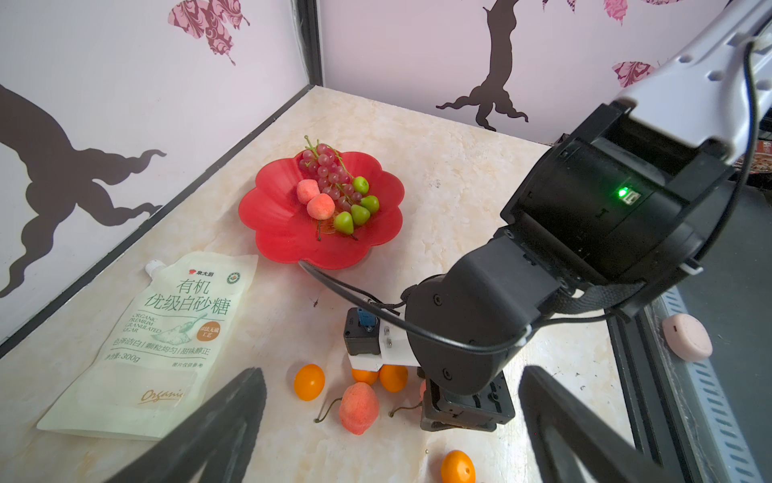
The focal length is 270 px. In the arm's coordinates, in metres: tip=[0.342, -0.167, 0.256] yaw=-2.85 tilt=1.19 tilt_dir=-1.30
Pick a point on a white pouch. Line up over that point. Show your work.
White pouch: at (140, 388)
Where the gripper would land: (377, 451)
Offset right in the image ≈ -0.244 m
Offset up in the image ≈ 0.047 m
Image right, in the arm's axes = (cos(yaw), sin(yaw)) = (cos(-2.85), sin(-2.85)) = (-0.958, -0.287)
Image up, in the arm's axes = (-sin(yaw), cos(yaw)) = (0.287, -0.958)
Move = offset right * image right + offset up * image up = -0.244 * (-0.958, -0.287) + 0.047 * (0.287, -0.958) = (0.247, 0.025) m
Goal = tip + move = (0.342, -0.167) + (0.247, 0.025) = (0.589, -0.142) m
Distance to move = sqrt(0.247^2 + 0.025^2) = 0.248 m
Lined up before moving (within 0.02 m)? 0.248 >= 0.02, so no
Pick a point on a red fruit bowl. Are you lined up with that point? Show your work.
Red fruit bowl: at (272, 212)
Where the gripper would land: (377, 451)
Offset right in the image ≈ -0.179 m
Offset up in the image ≈ 0.289 m
Image right, in the arm's axes = (cos(yaw), sin(yaw)) = (cos(-2.85), sin(-2.85)) = (-0.958, -0.287)
Image up, in the arm's axes = (-sin(yaw), cos(yaw)) = (0.287, -0.958)
Move = offset right * image right + offset up * image up = -0.179 * (-0.958, -0.287) + 0.289 * (0.287, -0.958) = (0.254, -0.225) m
Goal = tip + move = (0.342, -0.167) + (0.254, -0.225) = (0.596, -0.392) m
Distance to move = sqrt(0.254^2 + (-0.225)^2) = 0.339 m
Lined up (within 0.02 m)? 0.339 >= 0.02, so no
